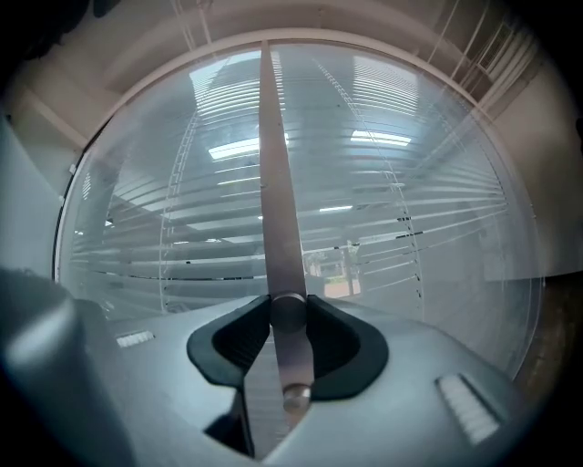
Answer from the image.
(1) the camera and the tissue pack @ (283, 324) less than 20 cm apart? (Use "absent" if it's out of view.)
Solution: absent
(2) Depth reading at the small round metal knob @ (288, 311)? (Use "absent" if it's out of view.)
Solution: 9.5 cm
